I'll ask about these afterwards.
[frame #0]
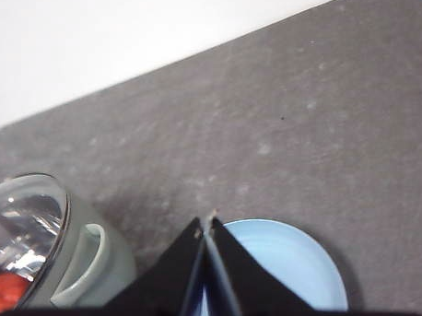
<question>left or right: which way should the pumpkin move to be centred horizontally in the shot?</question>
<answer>right</answer>
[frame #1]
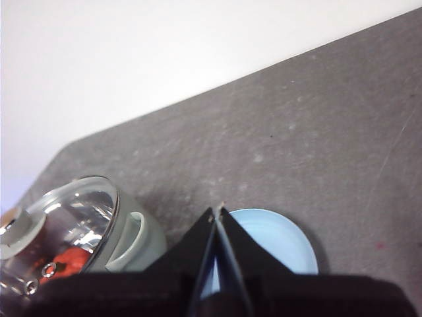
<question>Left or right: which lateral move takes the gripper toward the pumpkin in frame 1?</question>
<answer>left</answer>
